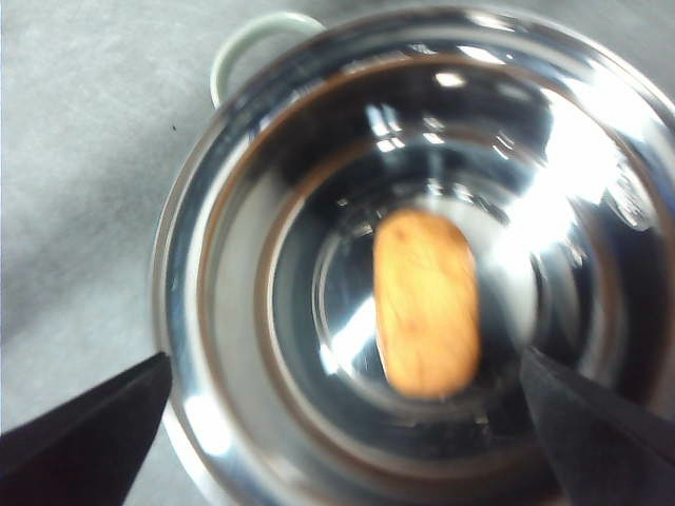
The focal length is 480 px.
The scene depth at the surface at (105, 138) is forty centimetres.
Relative to the camera, the surface at (43, 467) sits at a depth of seven centimetres.
Measured from the camera, the closer of the surface at (240, 487) and the surface at (248, 246) is the surface at (240, 487).
Measured from the camera, the surface at (639, 452) is eight centimetres away.
From where the picture was taken, the surface at (558, 75) is about nineteen centimetres away.
Measured from the camera, the surface at (242, 129) is twenty-two centimetres away.
